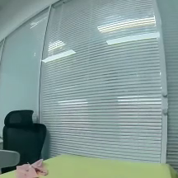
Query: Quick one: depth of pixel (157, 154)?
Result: approx. 59.0 cm
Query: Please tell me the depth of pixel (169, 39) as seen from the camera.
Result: approx. 73.1 cm
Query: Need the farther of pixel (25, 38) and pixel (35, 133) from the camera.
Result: pixel (25, 38)
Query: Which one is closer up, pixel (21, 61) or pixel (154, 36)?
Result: pixel (154, 36)
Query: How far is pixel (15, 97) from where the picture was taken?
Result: approx. 141.5 cm
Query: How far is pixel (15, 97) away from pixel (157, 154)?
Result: approx. 153.4 cm
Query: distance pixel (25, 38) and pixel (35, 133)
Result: approx. 123.3 cm
